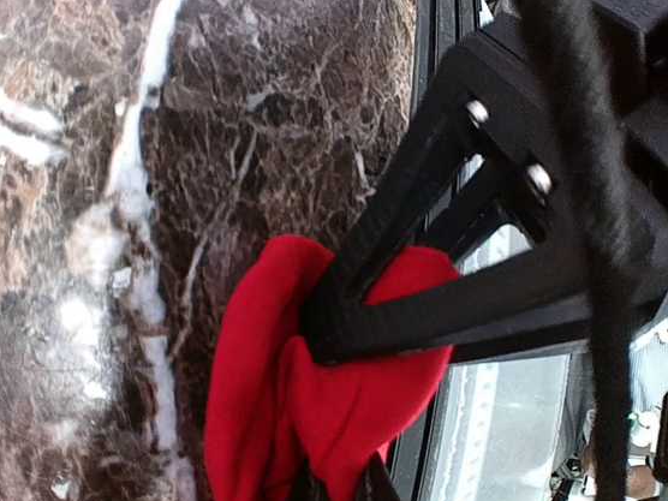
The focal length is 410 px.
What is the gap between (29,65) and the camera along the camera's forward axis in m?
0.05

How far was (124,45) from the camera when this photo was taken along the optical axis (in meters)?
0.07

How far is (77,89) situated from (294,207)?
2.31 inches

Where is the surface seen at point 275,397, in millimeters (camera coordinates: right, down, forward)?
(-12, 31, 84)

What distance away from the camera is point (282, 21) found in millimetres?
99

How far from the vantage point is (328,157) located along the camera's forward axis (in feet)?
0.37

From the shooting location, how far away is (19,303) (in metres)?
0.05

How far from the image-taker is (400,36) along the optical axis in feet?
0.49

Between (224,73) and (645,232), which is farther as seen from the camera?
(224,73)

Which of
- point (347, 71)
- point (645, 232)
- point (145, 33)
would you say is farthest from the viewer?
point (347, 71)

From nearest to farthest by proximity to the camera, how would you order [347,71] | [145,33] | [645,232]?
[645,232], [145,33], [347,71]

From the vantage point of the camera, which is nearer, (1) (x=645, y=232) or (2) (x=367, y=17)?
(1) (x=645, y=232)

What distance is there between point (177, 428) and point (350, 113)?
0.10m

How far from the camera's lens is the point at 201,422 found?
7.9 cm

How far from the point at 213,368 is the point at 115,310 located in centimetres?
2.4

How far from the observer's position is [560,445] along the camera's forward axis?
26.13 inches

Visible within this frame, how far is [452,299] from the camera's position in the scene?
0.235 ft

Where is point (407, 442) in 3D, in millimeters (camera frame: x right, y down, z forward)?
(29, 75, 147)

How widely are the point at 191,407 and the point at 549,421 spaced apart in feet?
1.52

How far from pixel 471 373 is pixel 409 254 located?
0.12 metres

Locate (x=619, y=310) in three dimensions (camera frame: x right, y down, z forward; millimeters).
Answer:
(41, 9, 50)

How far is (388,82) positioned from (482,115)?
72 millimetres

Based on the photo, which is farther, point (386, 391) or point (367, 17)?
point (367, 17)
